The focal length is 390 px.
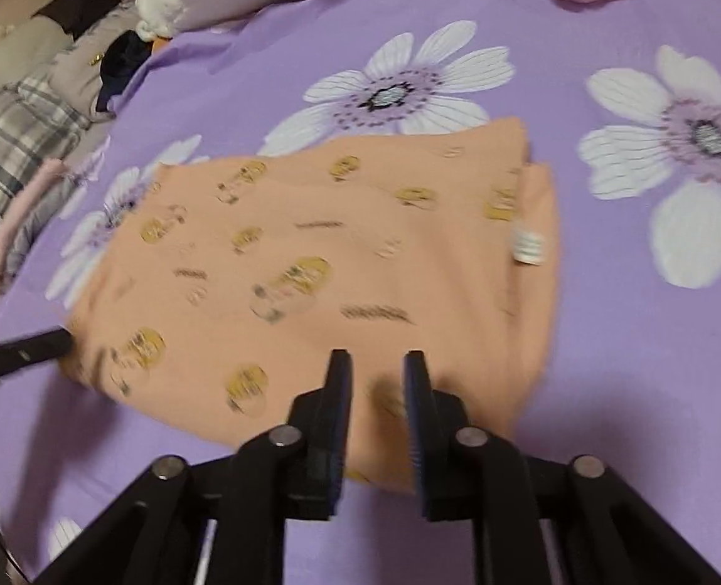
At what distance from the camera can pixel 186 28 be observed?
0.491 metres

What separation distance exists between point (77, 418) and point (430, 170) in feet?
1.080

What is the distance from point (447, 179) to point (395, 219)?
45 millimetres

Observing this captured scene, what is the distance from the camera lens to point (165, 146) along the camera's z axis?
0.464 m

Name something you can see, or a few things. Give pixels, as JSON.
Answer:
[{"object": "plaid fabric", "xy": [4, 150]}]

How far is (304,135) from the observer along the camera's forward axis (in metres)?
0.344

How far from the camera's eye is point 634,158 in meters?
0.198

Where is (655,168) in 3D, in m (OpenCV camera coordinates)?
(0.191, -0.077, 0.187)

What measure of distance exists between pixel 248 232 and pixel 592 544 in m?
0.267

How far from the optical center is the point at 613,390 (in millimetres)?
141

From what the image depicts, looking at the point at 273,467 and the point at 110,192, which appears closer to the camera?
the point at 273,467

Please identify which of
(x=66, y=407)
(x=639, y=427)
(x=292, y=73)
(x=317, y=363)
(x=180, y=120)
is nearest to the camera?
(x=639, y=427)

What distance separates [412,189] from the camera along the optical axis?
0.767 ft

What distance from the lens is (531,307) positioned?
166 millimetres

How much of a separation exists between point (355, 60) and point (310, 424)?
1.424 feet

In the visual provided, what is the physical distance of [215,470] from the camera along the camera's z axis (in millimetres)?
71

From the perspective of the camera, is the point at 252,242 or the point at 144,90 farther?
the point at 144,90

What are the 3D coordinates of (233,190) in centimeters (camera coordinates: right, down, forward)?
(-11.0, -8.6, 30.8)
